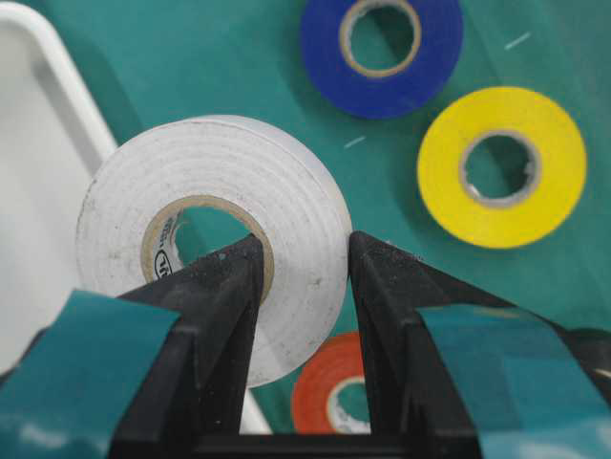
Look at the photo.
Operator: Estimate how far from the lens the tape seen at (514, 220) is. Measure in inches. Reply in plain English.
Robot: The depth is 11.3 in.
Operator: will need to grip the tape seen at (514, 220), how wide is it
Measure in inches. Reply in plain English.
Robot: 2.9 in wide.
